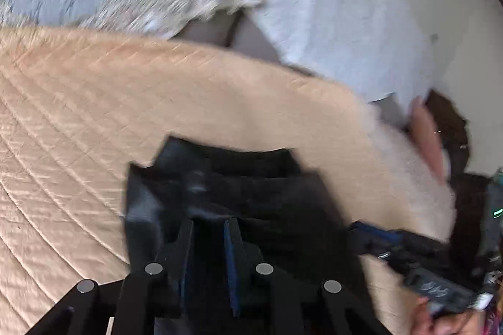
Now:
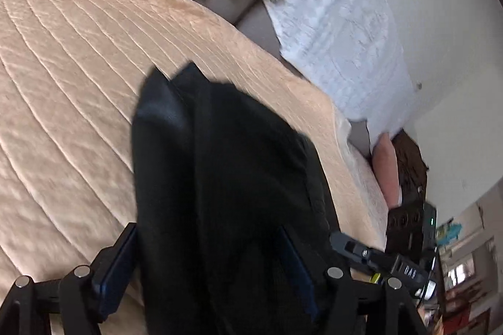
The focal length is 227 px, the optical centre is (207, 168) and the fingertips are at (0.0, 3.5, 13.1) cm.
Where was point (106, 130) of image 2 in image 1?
[105, 236]
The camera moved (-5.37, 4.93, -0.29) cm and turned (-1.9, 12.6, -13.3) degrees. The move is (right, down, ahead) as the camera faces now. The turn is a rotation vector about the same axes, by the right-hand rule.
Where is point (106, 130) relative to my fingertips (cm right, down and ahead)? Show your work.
Same point in image 1: (105, 236)
Lens distortion: too large to triangulate
Depth by eye ≈ 13.9 cm
Right of the camera ≈ -6.7 cm
Down from the camera ≈ -2.5 cm
From the fingertips = (right, down, depth) − fingertips = (-6.7, -2.5, 13.9) − (0.0, 3.5, 13.1) = (-6.7, -6.0, 0.8) cm
Between the fingers? no
